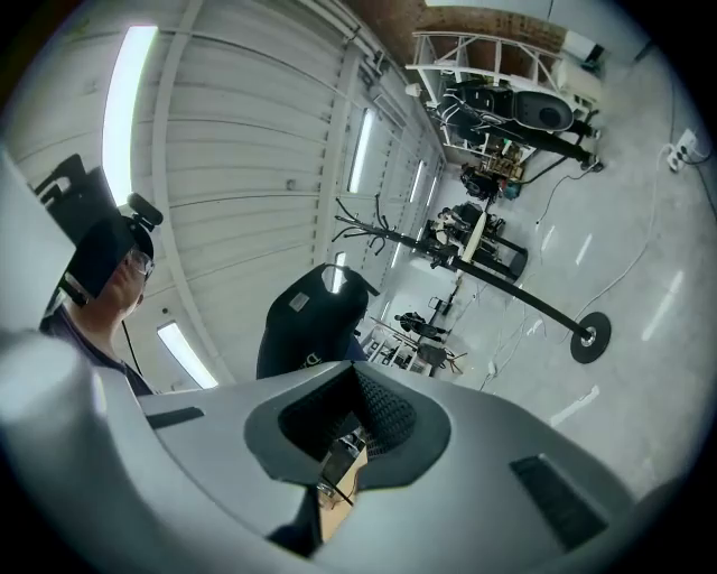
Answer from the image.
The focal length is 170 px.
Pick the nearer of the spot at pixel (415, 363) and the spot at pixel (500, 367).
The spot at pixel (500, 367).

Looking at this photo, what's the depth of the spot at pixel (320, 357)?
About 0.8 feet.

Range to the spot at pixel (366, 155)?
About 8.4 feet.

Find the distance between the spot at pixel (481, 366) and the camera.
About 5.3 feet.

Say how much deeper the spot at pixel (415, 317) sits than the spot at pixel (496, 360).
About 9.0 feet.

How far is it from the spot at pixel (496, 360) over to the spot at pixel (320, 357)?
About 6.5 feet.

